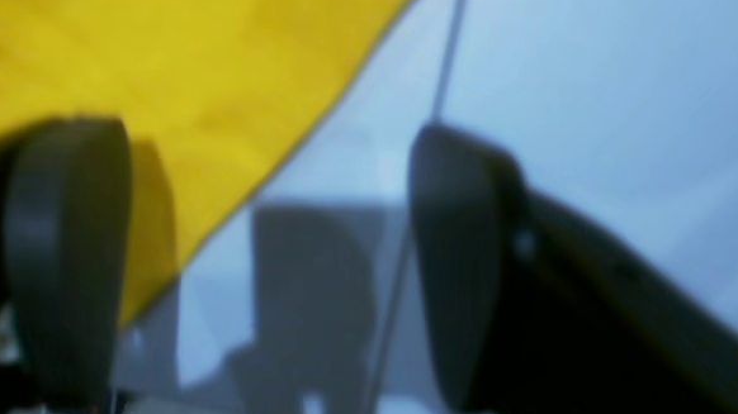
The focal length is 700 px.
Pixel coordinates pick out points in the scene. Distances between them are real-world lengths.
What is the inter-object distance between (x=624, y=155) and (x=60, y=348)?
102 millimetres

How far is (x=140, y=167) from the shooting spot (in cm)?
13.2

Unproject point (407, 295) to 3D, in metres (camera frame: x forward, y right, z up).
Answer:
(0.141, 0.007, -0.018)

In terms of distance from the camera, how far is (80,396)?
0.280 ft

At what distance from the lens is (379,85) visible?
130 mm

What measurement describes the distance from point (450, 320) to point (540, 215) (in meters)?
0.022

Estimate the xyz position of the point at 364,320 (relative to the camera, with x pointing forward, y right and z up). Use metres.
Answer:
(0.143, -0.001, -0.023)

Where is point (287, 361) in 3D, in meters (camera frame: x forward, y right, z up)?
(0.145, -0.018, -0.033)

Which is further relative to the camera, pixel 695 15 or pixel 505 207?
pixel 695 15

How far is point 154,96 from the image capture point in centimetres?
12.8

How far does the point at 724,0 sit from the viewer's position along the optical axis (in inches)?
4.95

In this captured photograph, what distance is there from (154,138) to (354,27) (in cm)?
4.3

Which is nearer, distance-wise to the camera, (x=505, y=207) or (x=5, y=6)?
(x=505, y=207)

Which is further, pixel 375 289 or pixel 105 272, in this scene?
pixel 375 289

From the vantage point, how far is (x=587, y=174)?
13.4 cm

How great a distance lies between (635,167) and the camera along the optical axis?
0.134m

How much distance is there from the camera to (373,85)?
0.130 m

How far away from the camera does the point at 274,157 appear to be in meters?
0.131

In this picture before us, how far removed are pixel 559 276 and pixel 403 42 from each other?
6.1cm
